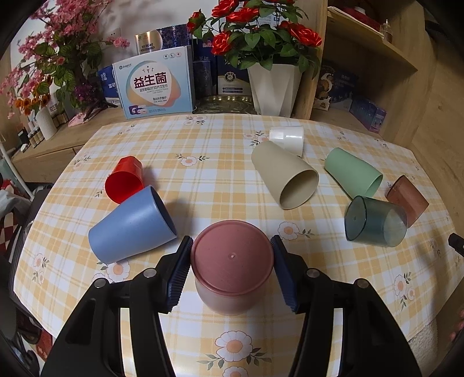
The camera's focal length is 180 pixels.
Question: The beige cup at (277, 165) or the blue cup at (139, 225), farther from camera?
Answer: The beige cup is the more distant one.

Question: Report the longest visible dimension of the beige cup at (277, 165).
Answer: Around 11.6 centimeters, longest side.

